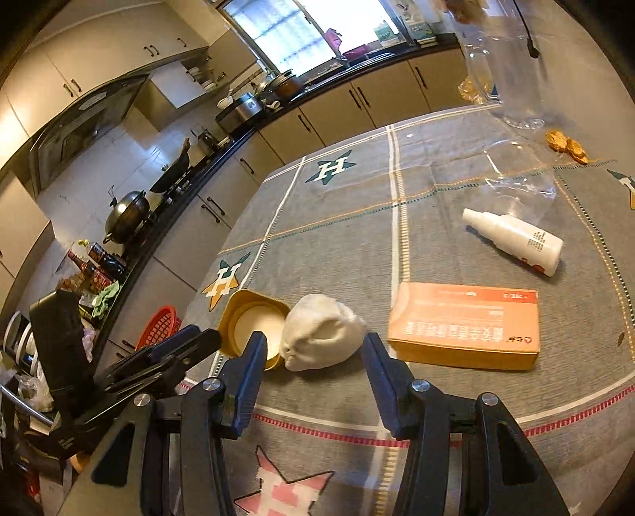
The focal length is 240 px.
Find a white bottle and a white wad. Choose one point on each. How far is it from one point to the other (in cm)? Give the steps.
White bottle: pixel (514, 240), depth ~ 13.7 cm
White wad: pixel (321, 337), depth ~ 15.4 cm
Offset across the image ~ 16.1 cm
Depth offset = 15.4 - 13.7 = 1.7 cm
Total distance = sqrt(offset across the image**2 + depth offset**2) = sqrt(16.1**2 + 1.7**2) = 16.2 cm
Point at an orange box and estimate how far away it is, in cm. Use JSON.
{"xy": [466, 327], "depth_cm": 12.5}
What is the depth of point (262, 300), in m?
0.22
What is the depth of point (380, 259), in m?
0.23
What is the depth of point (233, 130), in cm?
146.2
